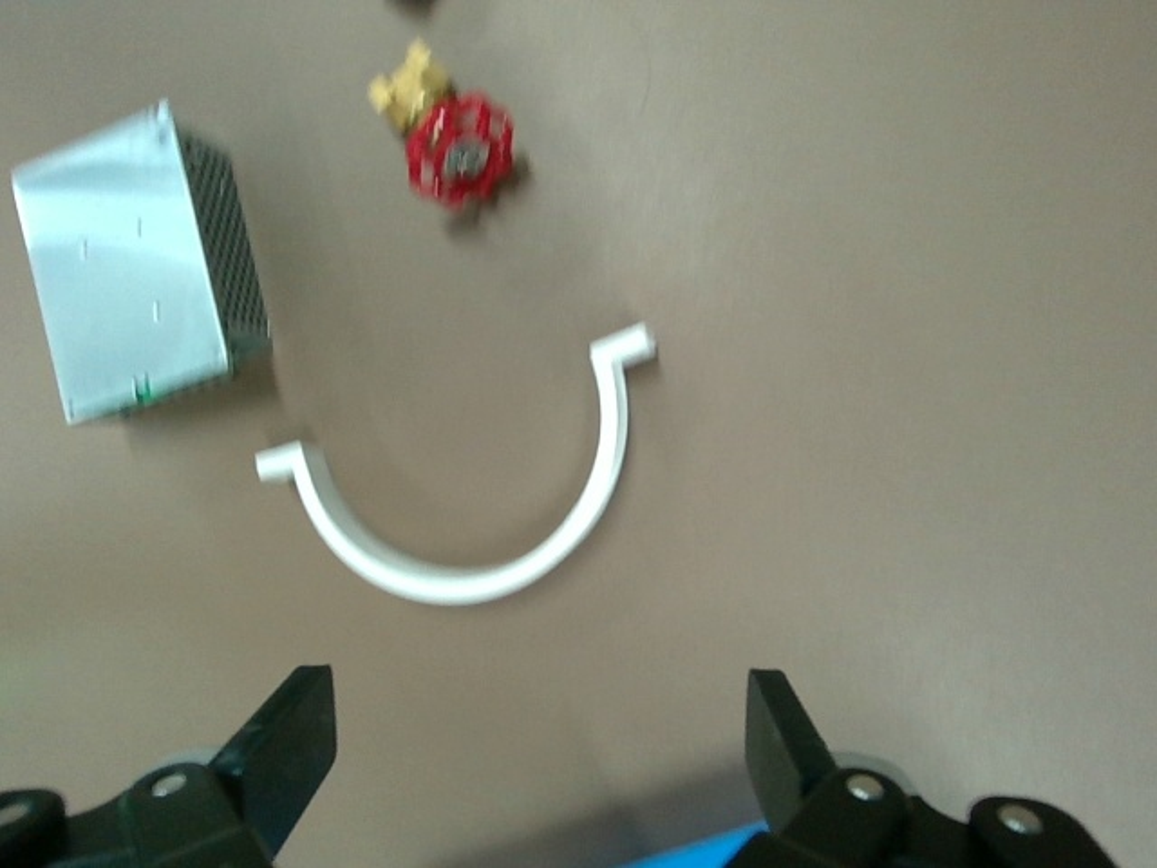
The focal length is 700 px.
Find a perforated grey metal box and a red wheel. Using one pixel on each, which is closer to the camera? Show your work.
Perforated grey metal box: at (131, 212), depth ≈ 33.6 cm
Red wheel: at (460, 152), depth ≈ 30.4 cm
Comparison: 30.4 < 33.6
Closer to the camera: red wheel
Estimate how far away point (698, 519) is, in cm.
31.7
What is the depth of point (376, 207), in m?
0.350
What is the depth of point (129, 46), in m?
0.380
